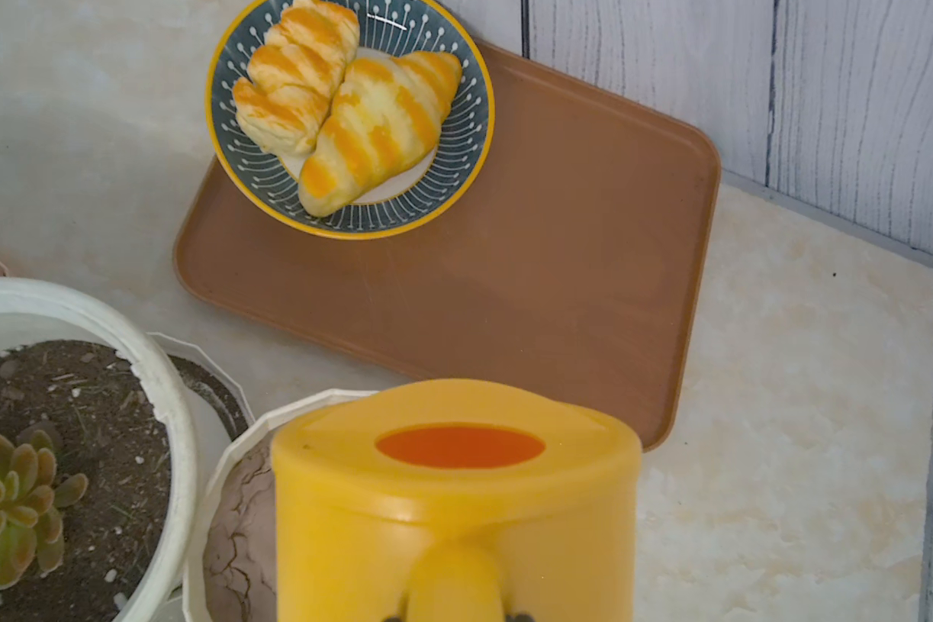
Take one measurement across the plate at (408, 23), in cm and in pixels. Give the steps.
True size: about 20.3 cm
Opposite edges: (208, 106), (493, 106)
Apparent size = 493 - 208 = 285 px
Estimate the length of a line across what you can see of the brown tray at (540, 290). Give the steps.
True size: about 25.7 cm
Opposite edges: (408, 374), (523, 60)
Apparent size = sqrt((523 - 408)^2 + (374 - 60)^2) = 334 px
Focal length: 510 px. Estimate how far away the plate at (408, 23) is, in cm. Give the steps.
Depth = focal length * true size / apparent size = 510 * 20.3 / 285 = 36.3 cm
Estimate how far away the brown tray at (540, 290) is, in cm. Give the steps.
Depth = focal length * true size / apparent size = 510 * 25.7 / 334 = 39.2 cm
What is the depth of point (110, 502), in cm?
24.1
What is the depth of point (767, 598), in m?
0.38
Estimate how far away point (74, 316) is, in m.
0.23
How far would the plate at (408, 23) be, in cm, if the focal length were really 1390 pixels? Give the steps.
Depth = focal length * true size / apparent size = 1390 * 20.3 / 285 = 99.0 cm
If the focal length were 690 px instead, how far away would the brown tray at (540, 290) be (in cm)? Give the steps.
Depth = focal length * true size / apparent size = 690 * 25.7 / 334 = 53.1 cm
